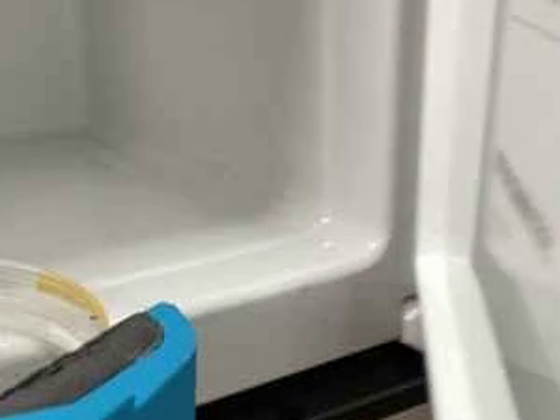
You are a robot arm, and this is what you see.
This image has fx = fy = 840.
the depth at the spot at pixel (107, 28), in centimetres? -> Its depth is about 44.1 cm.
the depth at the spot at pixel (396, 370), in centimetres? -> Its depth is about 29.4 cm.
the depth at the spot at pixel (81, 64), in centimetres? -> Its depth is about 46.9 cm.
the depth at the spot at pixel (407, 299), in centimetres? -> Its depth is about 29.5 cm.
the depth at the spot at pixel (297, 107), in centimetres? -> Its depth is about 31.5 cm.
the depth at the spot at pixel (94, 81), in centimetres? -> Its depth is about 46.5 cm.
